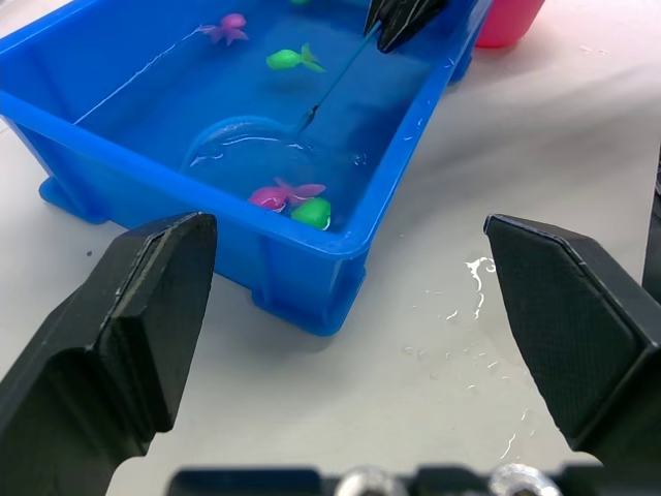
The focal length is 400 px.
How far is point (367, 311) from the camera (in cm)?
21.1
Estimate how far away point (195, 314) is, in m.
0.079
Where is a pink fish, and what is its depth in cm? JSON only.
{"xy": [230, 26], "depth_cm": 30.4}
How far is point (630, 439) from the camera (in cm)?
5.8
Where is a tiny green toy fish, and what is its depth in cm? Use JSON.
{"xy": [313, 212], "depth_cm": 22.5}
